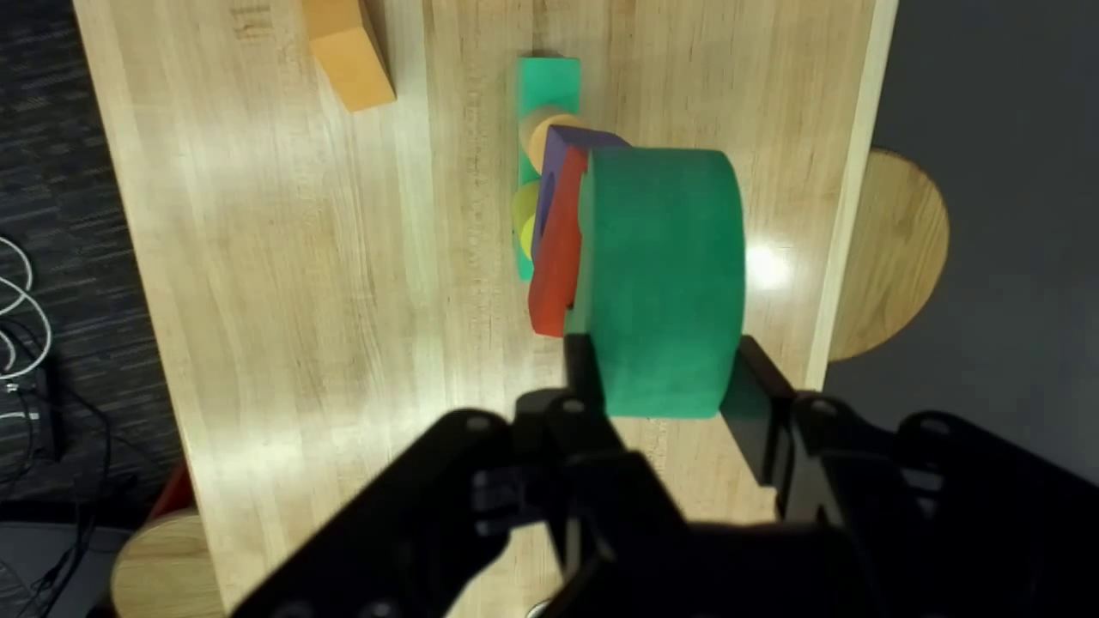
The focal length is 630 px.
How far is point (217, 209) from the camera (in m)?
0.500
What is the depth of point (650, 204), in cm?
16.1
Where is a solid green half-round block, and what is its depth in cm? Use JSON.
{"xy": [665, 266], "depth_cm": 15.7}
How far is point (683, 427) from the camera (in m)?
0.641
